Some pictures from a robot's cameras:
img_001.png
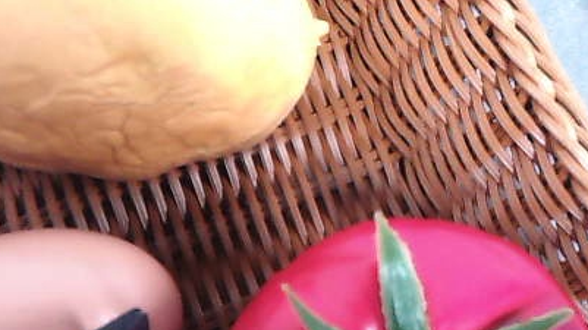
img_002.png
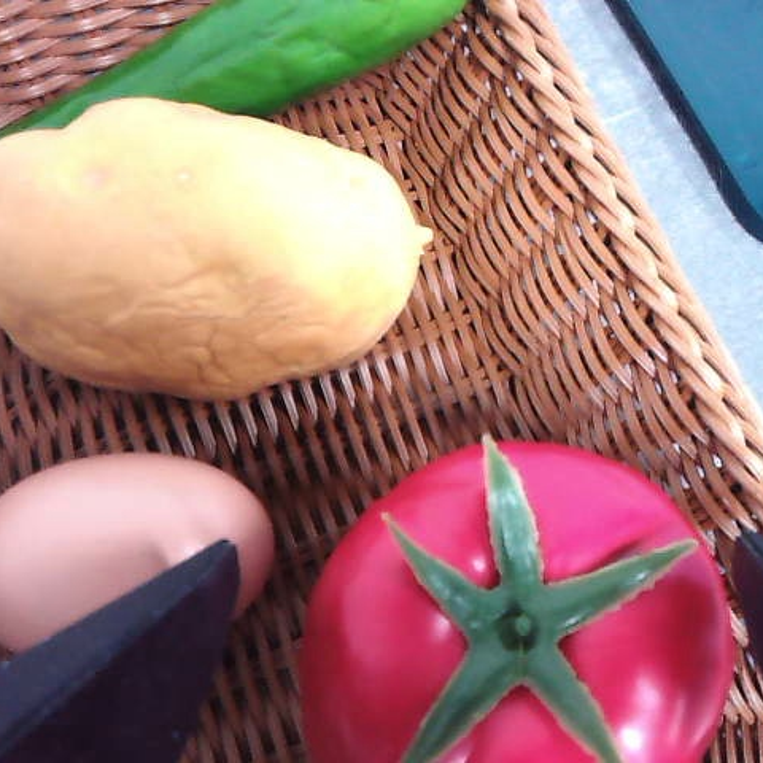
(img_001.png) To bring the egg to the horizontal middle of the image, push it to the right.
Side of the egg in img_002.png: left.
